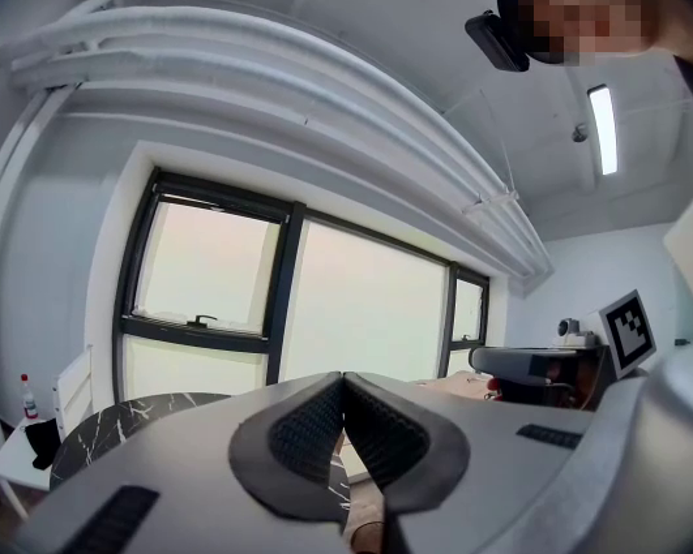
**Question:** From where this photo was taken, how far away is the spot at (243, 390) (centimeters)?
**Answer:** roughly 101.6 centimeters

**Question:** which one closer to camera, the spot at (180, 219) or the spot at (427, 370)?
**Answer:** the spot at (180, 219)

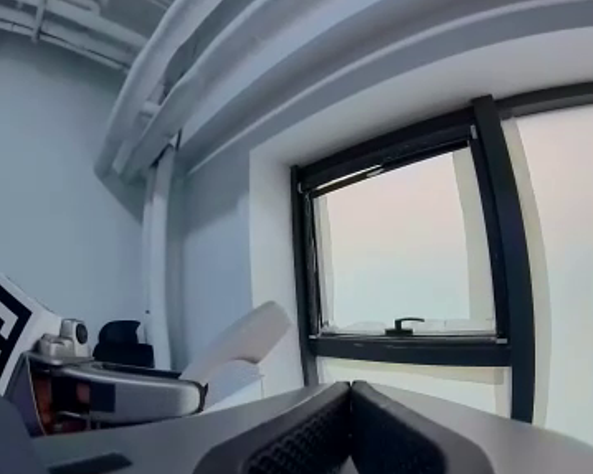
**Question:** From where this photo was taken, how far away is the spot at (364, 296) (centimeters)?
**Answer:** roughly 103.6 centimeters

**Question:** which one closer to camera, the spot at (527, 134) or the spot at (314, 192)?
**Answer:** the spot at (527, 134)

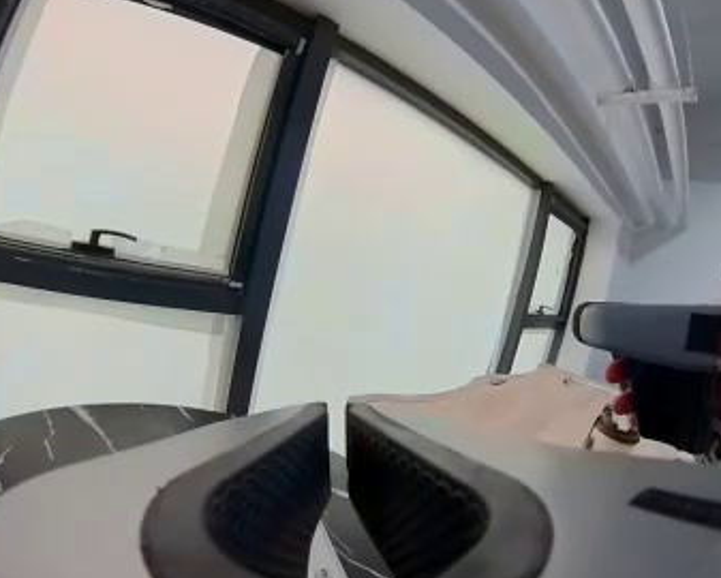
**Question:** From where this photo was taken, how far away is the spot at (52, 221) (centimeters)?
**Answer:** roughly 61.2 centimeters

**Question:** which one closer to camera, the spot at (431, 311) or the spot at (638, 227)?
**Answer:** the spot at (431, 311)

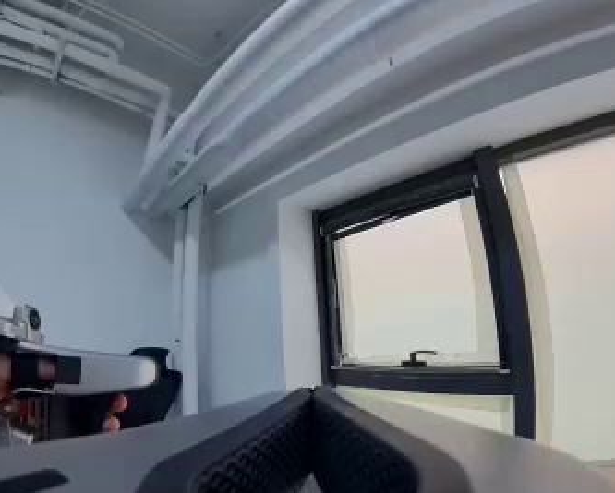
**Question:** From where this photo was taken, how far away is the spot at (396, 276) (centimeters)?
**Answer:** roughly 127.5 centimeters

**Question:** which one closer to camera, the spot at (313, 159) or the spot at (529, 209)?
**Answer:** the spot at (529, 209)

